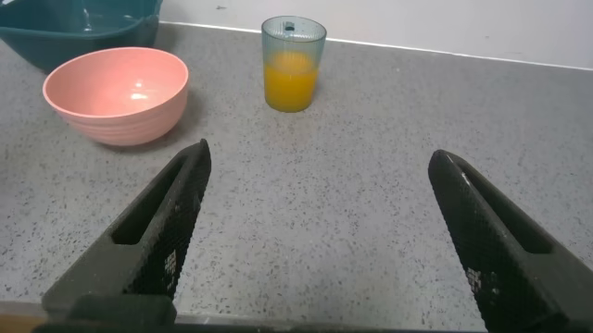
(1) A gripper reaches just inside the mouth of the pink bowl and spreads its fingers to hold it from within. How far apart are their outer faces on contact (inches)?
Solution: 5.5
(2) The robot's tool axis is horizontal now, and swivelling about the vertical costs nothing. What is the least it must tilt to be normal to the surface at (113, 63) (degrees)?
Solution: 18
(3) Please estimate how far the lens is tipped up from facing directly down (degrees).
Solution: 45
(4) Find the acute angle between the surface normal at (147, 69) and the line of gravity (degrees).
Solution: 73
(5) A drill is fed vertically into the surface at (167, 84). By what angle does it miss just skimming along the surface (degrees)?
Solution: 20
